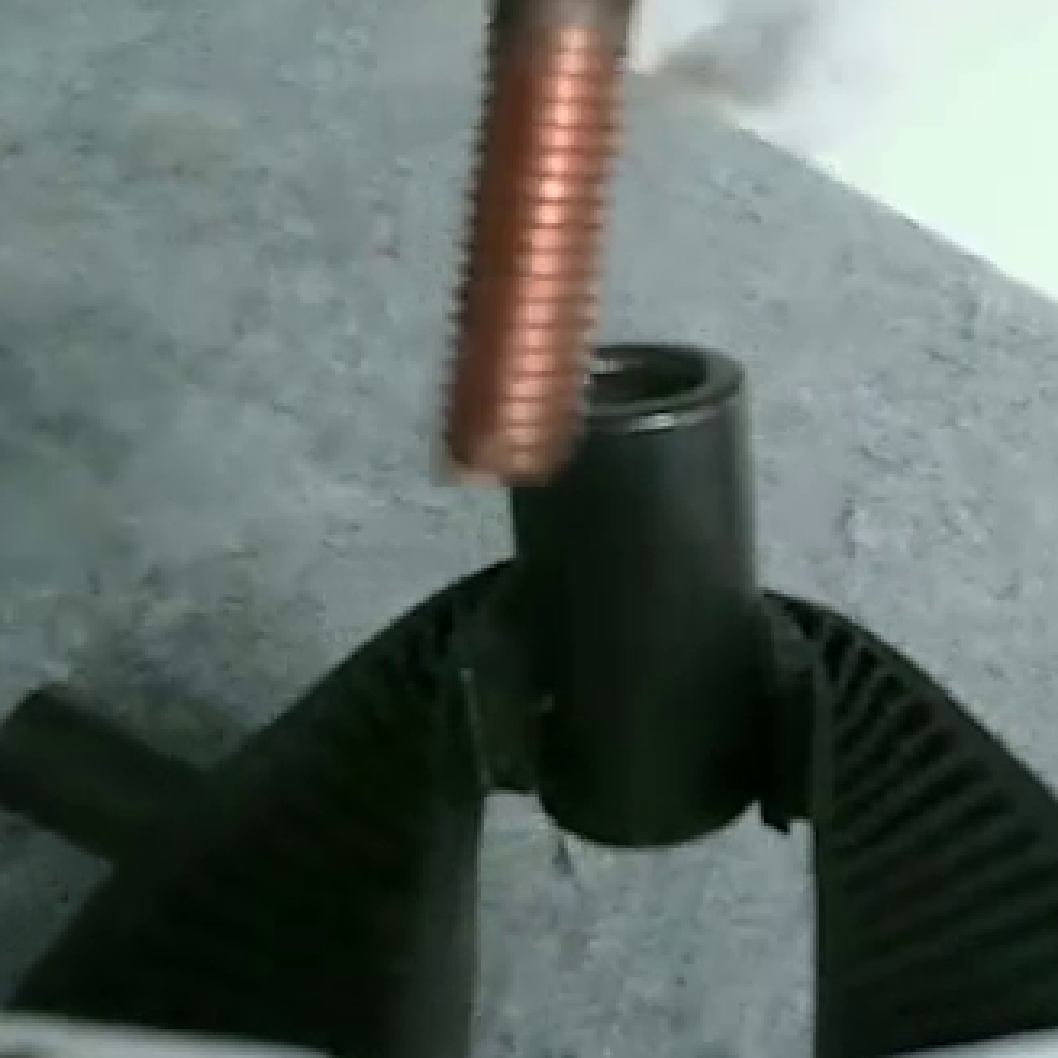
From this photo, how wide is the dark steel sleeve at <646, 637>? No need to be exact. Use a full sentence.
The dark steel sleeve at <646, 637> measures 2cm across.
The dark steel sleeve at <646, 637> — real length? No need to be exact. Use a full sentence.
The span of the dark steel sleeve at <646, 637> along its longest direction is 4cm.
